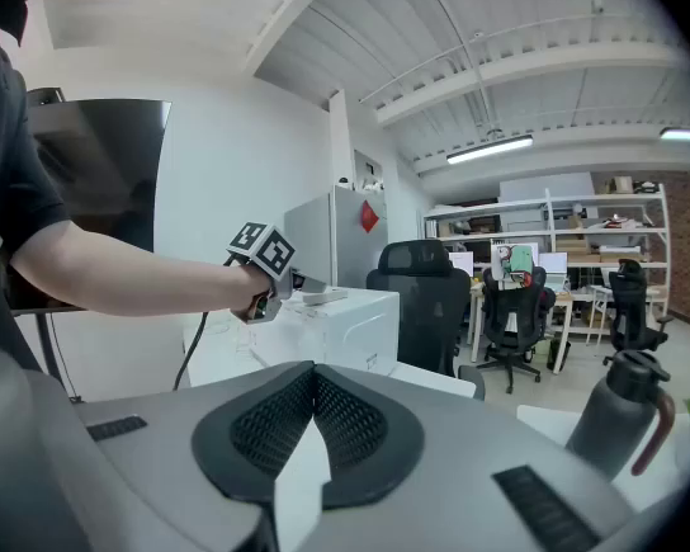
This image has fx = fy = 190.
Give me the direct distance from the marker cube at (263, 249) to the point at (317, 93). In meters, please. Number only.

2.295

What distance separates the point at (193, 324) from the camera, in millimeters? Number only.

924

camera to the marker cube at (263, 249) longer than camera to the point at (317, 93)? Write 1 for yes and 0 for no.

0

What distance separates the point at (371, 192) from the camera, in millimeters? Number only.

1749

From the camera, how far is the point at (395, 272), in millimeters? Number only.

995

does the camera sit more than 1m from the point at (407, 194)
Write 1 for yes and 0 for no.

1

